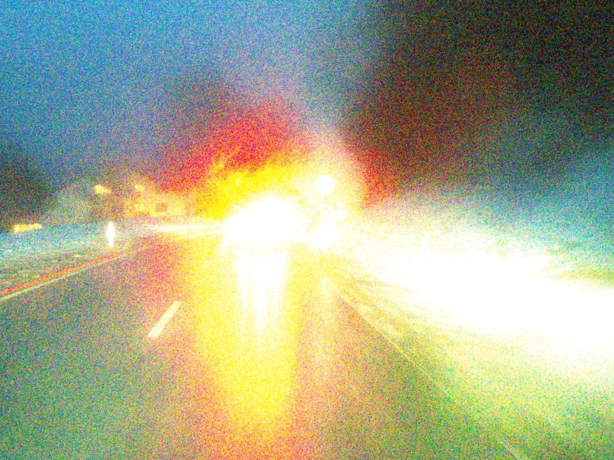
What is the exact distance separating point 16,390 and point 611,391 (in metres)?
5.08

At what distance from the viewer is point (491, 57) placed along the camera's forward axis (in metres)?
20.7

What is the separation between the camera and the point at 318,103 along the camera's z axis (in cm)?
3108

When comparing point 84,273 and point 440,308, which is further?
point 84,273

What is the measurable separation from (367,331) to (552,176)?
20.0 ft

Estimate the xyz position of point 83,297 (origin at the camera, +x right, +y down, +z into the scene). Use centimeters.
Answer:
(-394, 114, 1405)

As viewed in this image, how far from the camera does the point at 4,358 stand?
27.2 ft

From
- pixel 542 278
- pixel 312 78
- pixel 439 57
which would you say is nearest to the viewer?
pixel 542 278

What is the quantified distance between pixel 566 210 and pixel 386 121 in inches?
963

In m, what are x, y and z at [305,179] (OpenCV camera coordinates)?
(-0.06, -1.86, 31.29)

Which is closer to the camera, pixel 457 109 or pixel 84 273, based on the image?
pixel 84 273

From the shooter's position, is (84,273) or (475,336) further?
(84,273)

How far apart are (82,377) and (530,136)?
14.9 metres

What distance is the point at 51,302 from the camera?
13310mm

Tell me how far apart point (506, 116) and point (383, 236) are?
7.43 metres

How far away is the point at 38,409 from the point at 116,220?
2352cm

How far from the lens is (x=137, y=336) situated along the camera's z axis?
9878 millimetres

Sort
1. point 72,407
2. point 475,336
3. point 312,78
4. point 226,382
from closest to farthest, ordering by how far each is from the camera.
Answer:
point 72,407 → point 226,382 → point 475,336 → point 312,78

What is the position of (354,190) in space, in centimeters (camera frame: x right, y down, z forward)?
(183, -146, 3124)

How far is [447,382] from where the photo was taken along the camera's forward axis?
7.77 meters

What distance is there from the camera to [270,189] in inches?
1233

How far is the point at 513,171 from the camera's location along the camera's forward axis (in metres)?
19.0

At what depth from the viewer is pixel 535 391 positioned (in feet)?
22.7
